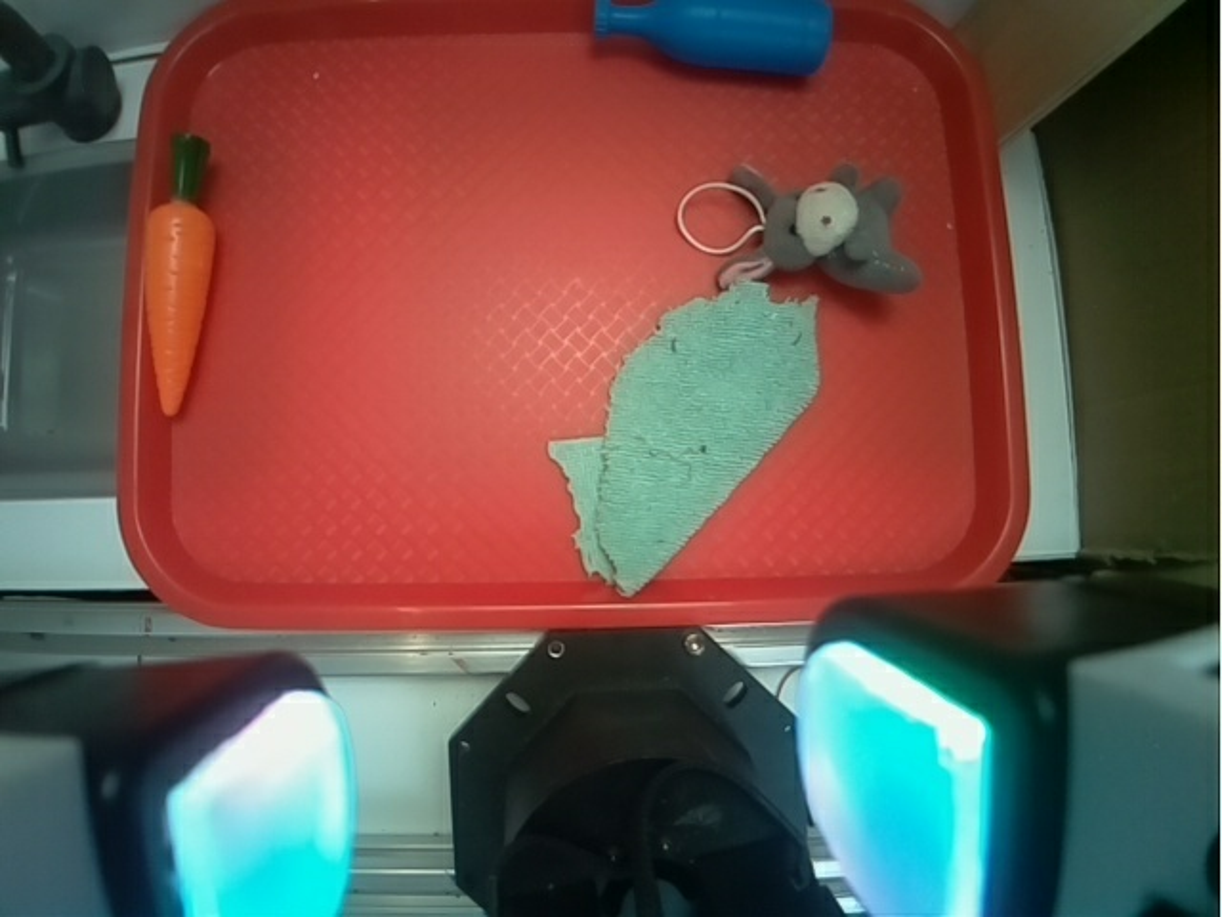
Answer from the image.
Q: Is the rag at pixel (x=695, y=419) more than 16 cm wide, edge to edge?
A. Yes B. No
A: B
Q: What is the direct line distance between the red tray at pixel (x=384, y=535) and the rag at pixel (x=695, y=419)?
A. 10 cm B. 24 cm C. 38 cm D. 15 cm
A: D
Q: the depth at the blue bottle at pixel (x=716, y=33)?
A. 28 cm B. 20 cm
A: A
